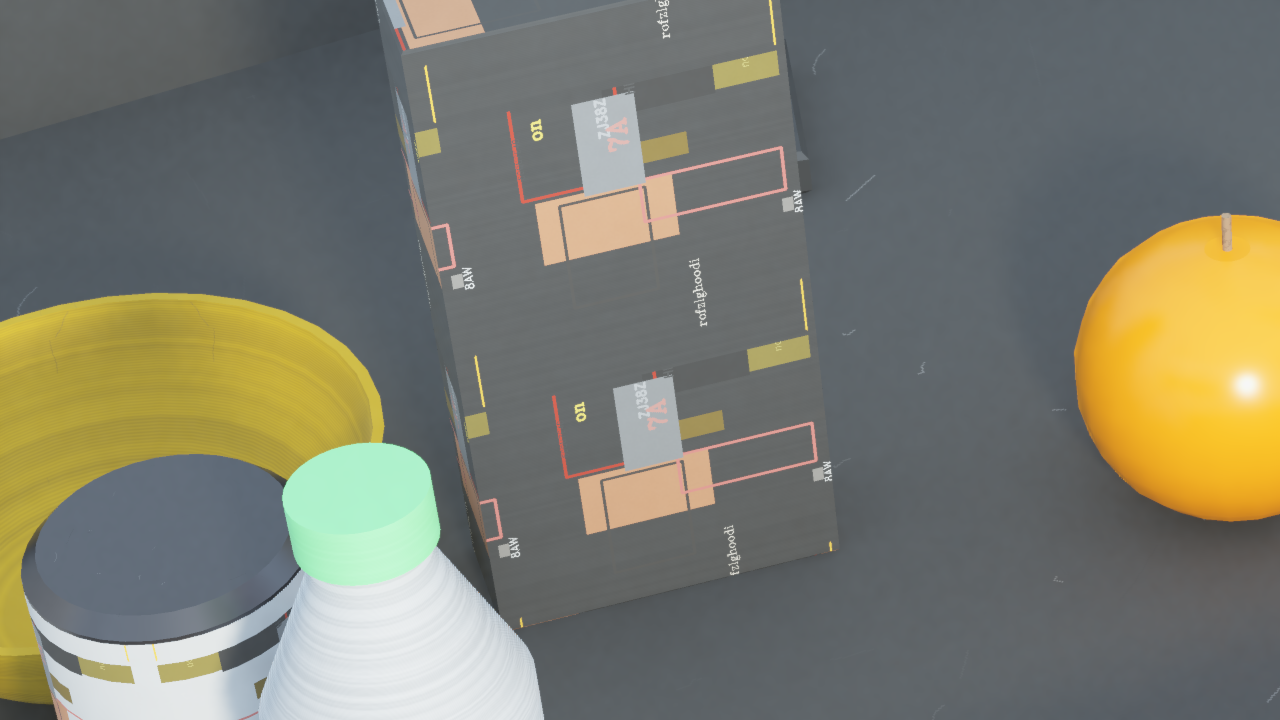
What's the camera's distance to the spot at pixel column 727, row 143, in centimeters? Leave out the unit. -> 94.1
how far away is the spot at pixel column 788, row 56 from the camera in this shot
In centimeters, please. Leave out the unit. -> 120.4
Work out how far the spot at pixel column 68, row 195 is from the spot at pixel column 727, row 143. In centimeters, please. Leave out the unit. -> 33.7
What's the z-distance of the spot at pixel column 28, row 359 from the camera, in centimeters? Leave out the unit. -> 107.0
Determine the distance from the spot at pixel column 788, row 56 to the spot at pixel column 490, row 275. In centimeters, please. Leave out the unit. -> 28.1
